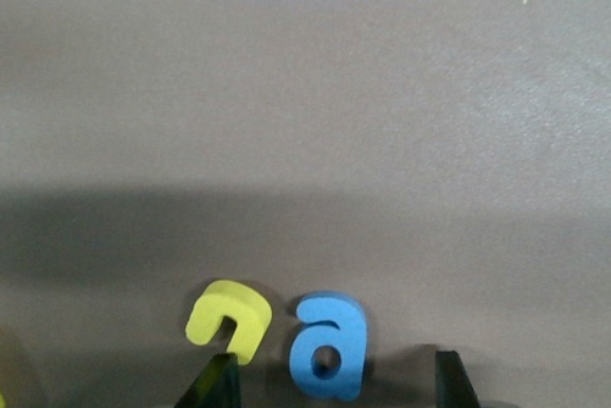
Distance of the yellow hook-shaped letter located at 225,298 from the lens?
14.8 centimetres
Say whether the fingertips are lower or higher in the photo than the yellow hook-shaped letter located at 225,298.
lower
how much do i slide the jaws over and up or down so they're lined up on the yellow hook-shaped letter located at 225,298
3.4 centimetres to the left, 2.9 centimetres up
